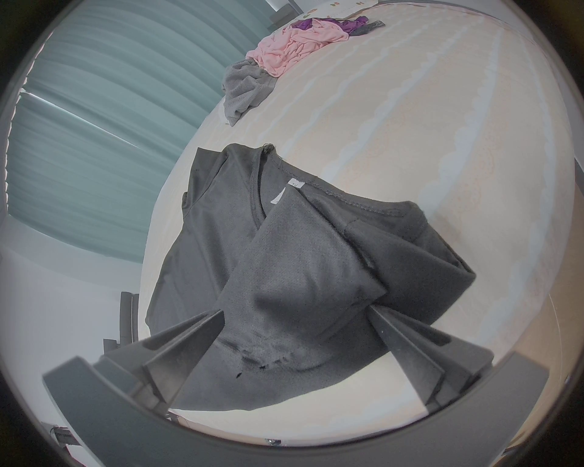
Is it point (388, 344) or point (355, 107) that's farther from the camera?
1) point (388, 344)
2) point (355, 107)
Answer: 2) point (355, 107)
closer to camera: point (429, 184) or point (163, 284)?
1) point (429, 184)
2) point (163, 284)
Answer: 1) point (429, 184)
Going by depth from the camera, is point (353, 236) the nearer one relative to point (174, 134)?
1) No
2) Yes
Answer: 2) Yes
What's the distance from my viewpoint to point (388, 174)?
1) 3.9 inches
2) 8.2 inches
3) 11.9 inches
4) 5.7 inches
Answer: 1) 3.9 inches
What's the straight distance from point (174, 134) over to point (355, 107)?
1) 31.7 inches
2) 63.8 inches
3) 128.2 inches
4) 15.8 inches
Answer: 2) 63.8 inches
